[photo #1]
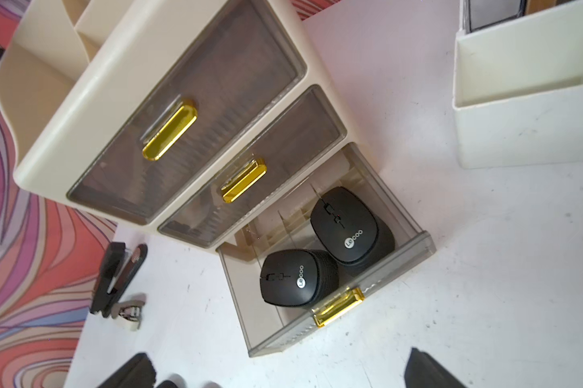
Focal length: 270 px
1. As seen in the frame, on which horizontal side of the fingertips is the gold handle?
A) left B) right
A)
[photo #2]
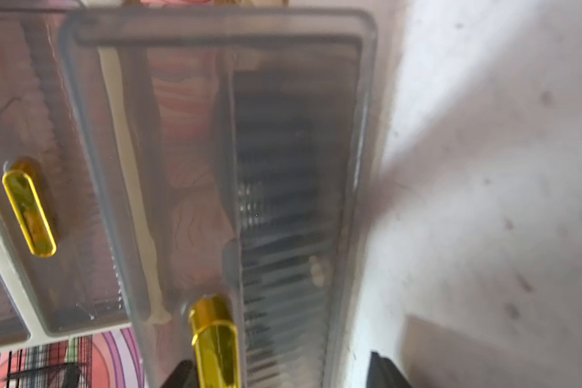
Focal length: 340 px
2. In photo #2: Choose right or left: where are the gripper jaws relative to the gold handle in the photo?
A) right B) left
A)
